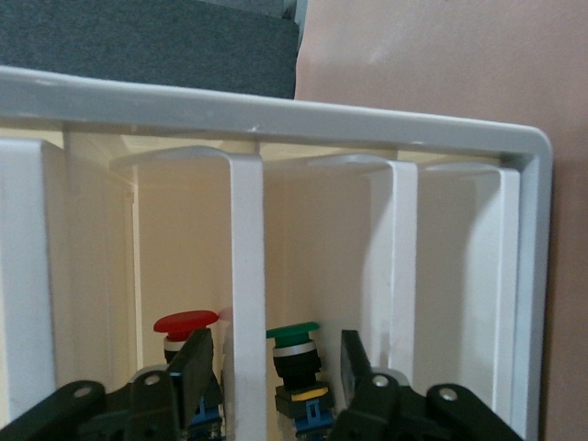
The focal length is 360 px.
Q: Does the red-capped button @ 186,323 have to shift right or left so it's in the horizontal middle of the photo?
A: right
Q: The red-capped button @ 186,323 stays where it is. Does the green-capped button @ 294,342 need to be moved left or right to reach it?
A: left
